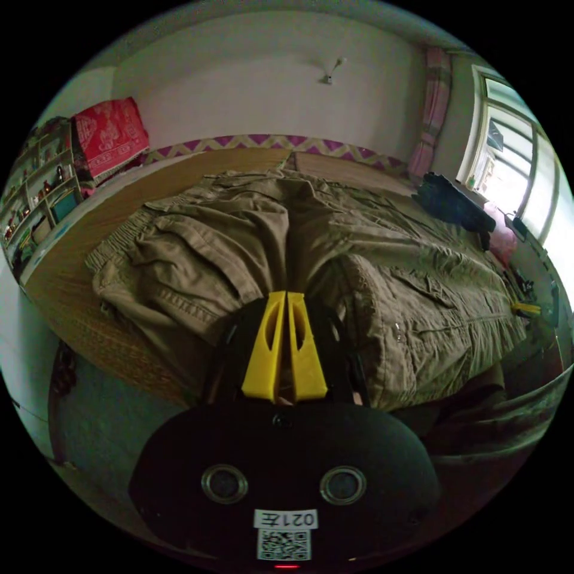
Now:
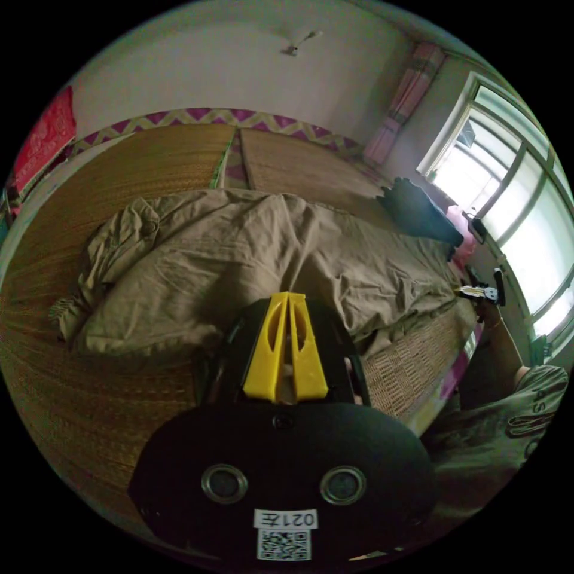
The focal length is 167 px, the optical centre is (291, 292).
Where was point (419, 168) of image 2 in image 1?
[458, 178]
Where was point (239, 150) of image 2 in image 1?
[294, 162]
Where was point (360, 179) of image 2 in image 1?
[400, 187]
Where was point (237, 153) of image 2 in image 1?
[292, 164]
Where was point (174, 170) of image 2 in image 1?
[246, 168]
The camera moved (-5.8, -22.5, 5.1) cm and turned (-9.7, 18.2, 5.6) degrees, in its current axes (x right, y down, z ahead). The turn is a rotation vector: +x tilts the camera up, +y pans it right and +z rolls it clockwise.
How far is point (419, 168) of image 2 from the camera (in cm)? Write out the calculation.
Match in image 1: (458, 178)
Lens distortion: too large to triangulate
Depth ≈ 107.9 cm
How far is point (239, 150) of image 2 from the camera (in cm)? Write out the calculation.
Match in image 1: (294, 162)
Lens distortion: too large to triangulate
Depth ≈ 57.3 cm
